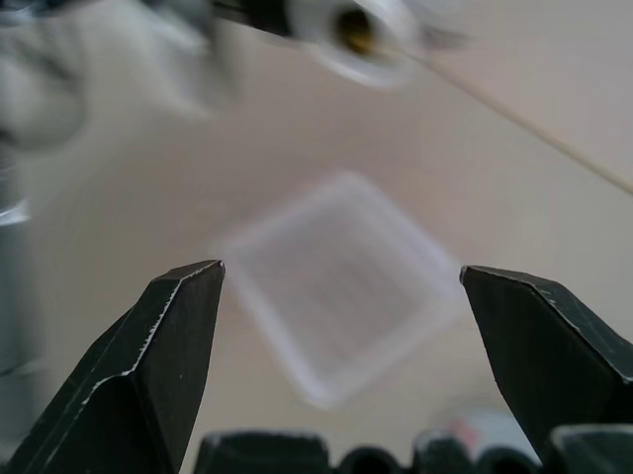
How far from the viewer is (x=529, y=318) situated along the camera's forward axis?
7.5cm

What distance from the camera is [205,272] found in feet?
0.294

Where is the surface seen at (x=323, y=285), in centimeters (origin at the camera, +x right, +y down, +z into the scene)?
(0.8, 3.3, 26.1)

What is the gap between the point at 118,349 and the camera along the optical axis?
0.199 feet

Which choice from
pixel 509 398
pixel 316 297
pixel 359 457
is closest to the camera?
pixel 359 457

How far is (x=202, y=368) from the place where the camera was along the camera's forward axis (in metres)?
0.085

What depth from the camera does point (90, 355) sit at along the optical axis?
0.060 meters

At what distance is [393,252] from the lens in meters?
0.269

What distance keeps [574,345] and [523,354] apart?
0.013 m

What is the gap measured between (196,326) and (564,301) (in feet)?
0.233

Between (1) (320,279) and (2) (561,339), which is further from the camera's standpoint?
(1) (320,279)

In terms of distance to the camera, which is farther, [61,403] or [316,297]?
[316,297]

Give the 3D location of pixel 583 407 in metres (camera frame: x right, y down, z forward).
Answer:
(0.044, 0.028, 0.062)

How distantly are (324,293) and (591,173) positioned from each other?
0.725 ft

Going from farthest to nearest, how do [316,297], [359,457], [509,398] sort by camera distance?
[316,297] > [509,398] > [359,457]

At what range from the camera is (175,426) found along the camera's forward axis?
0.068 metres

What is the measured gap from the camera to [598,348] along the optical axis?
0.200ft

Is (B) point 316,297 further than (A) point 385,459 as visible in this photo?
Yes

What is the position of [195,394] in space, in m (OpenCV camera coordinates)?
(-0.024, 0.032, 0.080)

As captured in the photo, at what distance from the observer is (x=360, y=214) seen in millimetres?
289

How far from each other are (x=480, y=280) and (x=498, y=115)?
0.297m

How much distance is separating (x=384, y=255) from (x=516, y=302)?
190mm

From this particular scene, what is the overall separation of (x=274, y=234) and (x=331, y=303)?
70 mm
